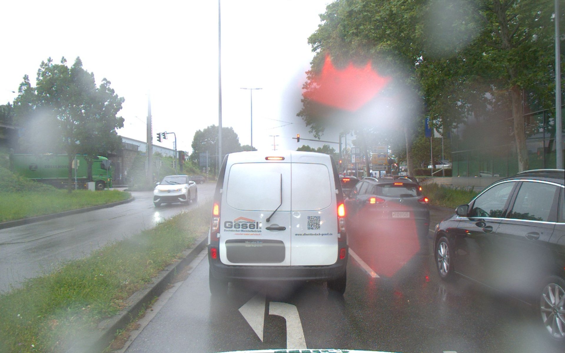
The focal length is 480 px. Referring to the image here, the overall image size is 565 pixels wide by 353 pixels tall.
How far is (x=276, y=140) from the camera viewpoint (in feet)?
18.5

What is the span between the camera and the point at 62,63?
3150cm

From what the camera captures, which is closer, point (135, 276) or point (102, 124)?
point (135, 276)

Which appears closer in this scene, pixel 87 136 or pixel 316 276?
pixel 316 276

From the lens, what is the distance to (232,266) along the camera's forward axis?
557cm

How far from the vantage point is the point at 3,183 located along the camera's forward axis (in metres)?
29.0

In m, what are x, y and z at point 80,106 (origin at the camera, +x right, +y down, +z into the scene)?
(-13.60, -4.25, 31.33)

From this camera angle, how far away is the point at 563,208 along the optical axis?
15.1 ft

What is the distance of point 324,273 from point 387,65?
42.9ft

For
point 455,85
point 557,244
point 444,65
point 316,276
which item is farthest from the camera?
point 455,85

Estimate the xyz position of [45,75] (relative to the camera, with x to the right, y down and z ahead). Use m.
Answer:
(-16.03, -6.19, 31.48)

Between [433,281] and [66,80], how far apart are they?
89.5 feet

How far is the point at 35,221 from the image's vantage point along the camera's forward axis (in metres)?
18.6

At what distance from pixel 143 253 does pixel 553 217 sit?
5958 mm

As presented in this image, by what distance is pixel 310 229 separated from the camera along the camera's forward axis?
5589 mm

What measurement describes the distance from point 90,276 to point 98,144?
26950 millimetres

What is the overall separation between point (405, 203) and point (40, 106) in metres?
28.7

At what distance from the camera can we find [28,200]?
24.6 m

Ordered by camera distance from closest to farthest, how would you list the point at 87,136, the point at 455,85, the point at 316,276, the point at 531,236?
the point at 531,236 → the point at 316,276 → the point at 455,85 → the point at 87,136

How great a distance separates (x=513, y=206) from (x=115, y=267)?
5.07 metres

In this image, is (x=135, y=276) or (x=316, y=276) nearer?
(x=316, y=276)

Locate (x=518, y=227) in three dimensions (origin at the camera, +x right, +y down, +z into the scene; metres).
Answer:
(2.51, 0.56, 5.15)

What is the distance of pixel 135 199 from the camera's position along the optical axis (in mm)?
35519
